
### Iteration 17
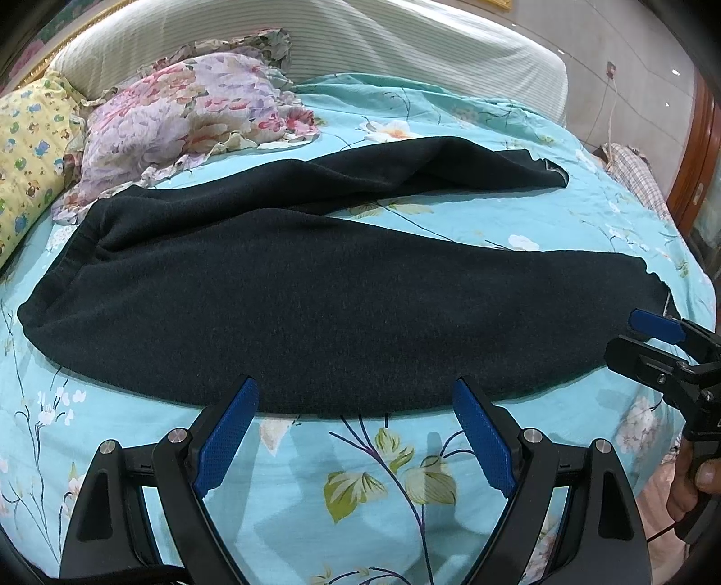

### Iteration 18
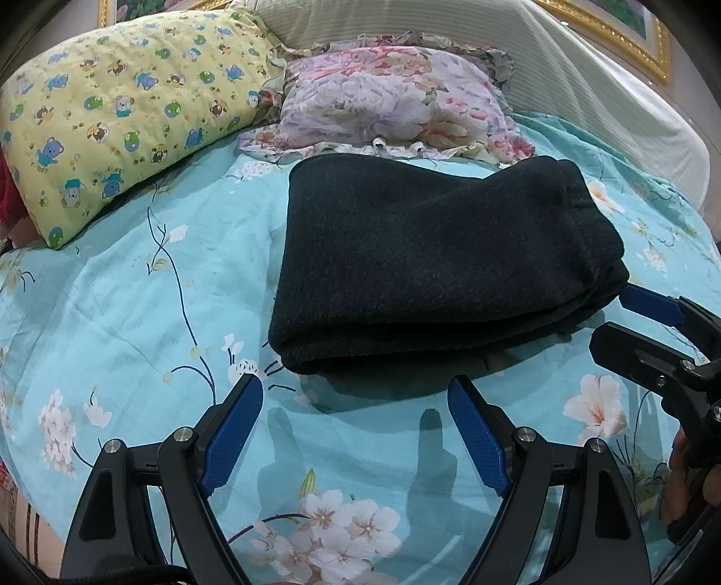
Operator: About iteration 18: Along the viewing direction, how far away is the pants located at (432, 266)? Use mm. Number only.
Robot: 112
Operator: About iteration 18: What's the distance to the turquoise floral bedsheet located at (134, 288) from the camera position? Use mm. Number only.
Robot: 180
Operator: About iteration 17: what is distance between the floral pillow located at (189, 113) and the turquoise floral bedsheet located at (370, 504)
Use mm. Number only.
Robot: 484
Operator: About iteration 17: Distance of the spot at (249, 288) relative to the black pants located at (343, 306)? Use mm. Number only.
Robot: 64
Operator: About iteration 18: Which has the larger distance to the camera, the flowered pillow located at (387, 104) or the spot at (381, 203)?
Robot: flowered pillow located at (387, 104)
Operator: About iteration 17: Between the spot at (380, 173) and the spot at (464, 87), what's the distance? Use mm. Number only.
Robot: 510
